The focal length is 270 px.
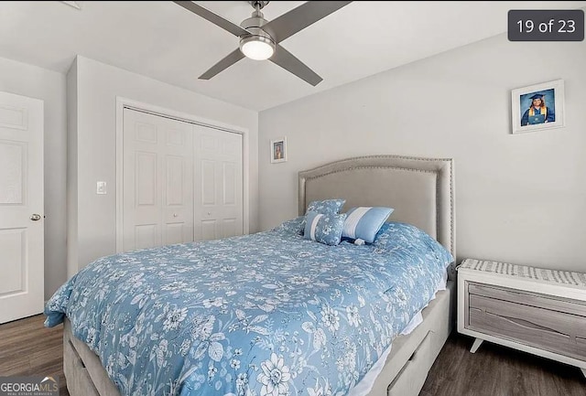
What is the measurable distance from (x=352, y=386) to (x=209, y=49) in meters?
1.57

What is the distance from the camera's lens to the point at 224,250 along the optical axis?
190 centimetres

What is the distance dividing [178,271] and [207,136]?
92.1 inches

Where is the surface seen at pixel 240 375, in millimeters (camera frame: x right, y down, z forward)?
(-138, 466, 705)

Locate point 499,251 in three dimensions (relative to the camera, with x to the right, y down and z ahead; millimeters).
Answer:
(1571, 404, 2041)

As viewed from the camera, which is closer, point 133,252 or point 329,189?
point 133,252

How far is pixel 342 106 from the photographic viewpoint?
294cm

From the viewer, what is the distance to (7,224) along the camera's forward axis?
2318 millimetres

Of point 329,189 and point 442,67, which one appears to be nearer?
point 442,67

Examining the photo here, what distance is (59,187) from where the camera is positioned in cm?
270

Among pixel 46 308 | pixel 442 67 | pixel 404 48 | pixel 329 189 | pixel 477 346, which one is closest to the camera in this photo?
pixel 404 48

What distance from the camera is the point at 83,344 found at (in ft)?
4.24

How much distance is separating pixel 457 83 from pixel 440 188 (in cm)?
87

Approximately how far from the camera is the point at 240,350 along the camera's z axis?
737 mm

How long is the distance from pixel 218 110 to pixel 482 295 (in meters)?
3.26

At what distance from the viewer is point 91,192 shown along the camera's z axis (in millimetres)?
2432

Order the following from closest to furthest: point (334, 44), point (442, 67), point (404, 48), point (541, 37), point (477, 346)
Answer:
point (541, 37) < point (404, 48) < point (334, 44) < point (477, 346) < point (442, 67)

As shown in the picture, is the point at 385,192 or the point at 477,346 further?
the point at 385,192

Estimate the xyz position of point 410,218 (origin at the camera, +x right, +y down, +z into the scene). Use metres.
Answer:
(1.02, 0.17, 2.33)

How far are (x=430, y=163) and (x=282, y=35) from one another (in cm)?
198

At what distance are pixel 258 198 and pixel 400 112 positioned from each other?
2211 mm

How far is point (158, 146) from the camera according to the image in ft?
9.52

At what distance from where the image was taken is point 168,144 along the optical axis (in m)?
2.97
